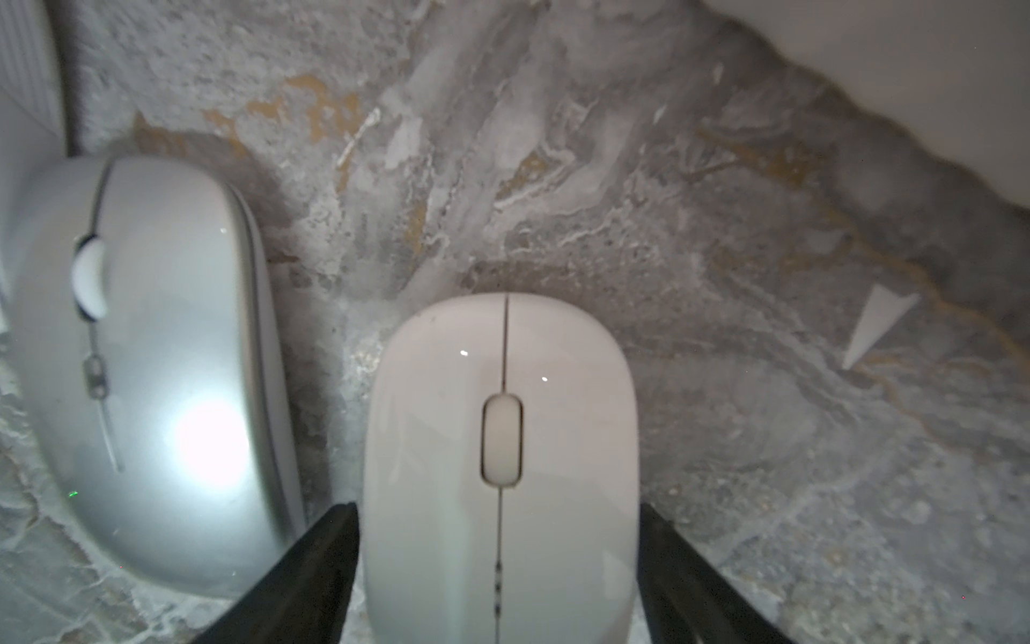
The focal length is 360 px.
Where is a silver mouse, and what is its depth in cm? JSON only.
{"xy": [149, 363], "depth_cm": 7.6}
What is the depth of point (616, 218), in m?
0.080
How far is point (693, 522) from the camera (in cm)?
9.5
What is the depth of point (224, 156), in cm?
8.4
